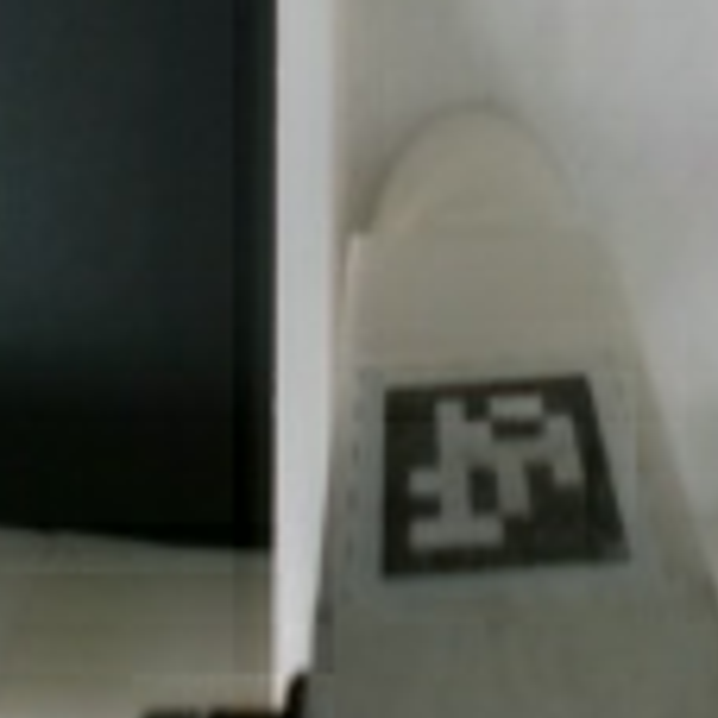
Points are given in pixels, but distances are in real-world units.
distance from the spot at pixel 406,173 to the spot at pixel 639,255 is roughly 1.4 inches
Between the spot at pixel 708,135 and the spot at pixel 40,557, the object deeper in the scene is the spot at pixel 40,557.
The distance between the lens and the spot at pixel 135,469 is 6.2 inches.
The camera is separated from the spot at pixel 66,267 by 5.9 inches.
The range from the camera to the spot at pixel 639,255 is 5.5 inches.
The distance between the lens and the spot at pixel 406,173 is 5.4 inches.
